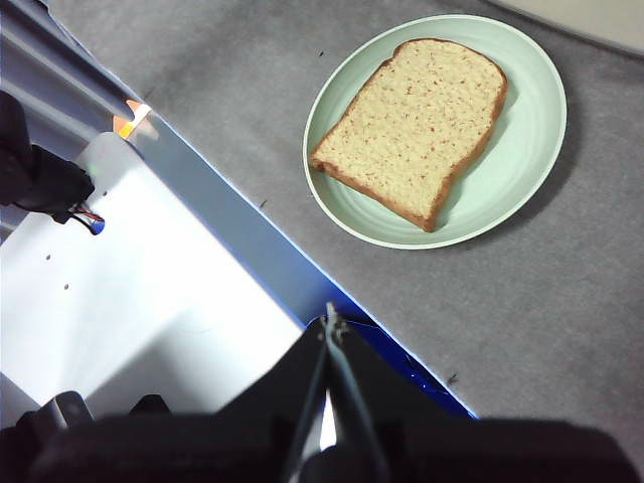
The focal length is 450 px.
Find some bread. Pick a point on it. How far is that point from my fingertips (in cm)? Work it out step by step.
Where the fingertips would meet: pixel (329, 327), depth ≈ 13.4 cm
Bread: pixel (413, 125), depth ≈ 35.4 cm
Ahead = object depth - fingertip depth = 35.4 - 13.4 = 22.0 cm
Right of the fingertips ≈ 6.5 cm
Down from the fingertips ≈ -11.6 cm
Distance = sqrt(ahead^2 + right^2 + down^2) = sqrt(22.0^2 + 6.5^2 + (-11.6)^2) = 25.7 cm
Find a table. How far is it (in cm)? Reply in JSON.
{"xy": [564, 333], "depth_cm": 29.3}
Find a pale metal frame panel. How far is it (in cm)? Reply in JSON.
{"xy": [152, 303], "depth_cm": 41.5}
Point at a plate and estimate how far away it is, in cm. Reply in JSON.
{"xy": [523, 171], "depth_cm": 32.8}
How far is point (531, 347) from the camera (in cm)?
29.7
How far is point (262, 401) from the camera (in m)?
0.082
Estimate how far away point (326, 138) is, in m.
0.373
